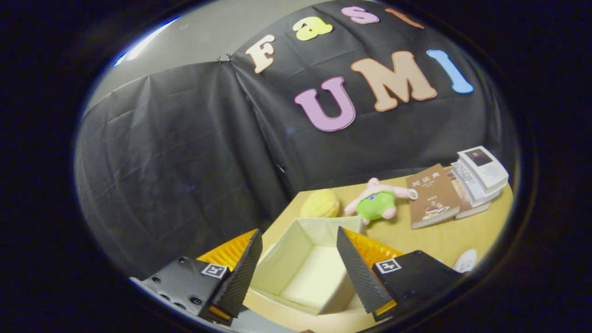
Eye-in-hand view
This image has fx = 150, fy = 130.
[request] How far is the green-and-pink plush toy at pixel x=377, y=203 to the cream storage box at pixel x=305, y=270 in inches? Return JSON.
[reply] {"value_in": 12.6}
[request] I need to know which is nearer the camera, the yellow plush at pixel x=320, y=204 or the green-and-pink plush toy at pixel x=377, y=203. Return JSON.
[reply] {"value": "green-and-pink plush toy"}
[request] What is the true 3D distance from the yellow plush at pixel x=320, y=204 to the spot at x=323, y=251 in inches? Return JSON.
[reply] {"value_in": 8.8}
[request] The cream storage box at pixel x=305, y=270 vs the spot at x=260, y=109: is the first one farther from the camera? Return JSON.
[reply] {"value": false}
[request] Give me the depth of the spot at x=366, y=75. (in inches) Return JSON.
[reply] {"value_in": 21.8}
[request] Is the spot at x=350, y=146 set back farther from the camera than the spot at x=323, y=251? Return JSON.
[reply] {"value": true}
